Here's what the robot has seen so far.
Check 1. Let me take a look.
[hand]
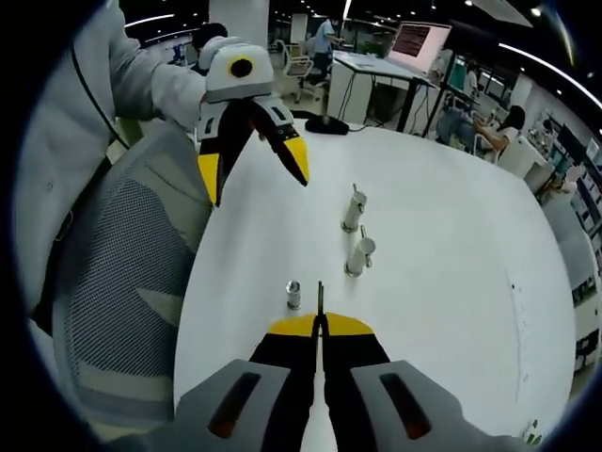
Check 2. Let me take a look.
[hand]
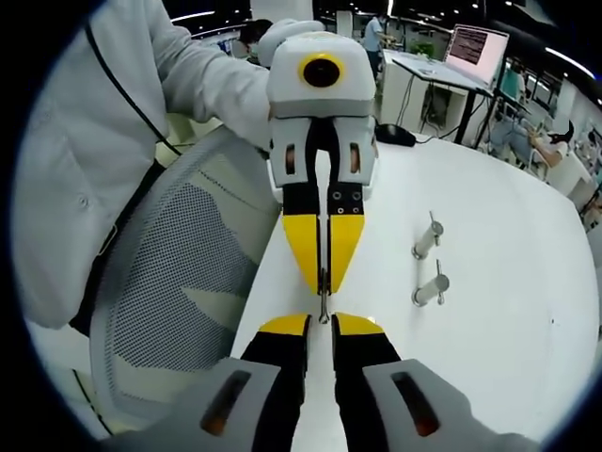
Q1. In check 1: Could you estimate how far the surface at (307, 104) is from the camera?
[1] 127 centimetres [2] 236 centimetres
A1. [2]

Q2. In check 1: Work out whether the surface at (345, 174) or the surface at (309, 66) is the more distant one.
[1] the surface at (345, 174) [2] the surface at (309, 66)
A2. [2]

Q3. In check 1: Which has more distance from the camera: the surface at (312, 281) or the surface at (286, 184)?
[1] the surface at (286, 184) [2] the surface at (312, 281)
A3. [1]

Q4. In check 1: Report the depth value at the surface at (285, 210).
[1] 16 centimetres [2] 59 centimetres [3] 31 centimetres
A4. [3]

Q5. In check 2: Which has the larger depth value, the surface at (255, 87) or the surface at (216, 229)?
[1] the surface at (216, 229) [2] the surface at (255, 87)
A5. [1]

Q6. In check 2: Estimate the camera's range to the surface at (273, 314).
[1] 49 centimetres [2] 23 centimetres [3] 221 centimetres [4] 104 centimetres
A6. [2]

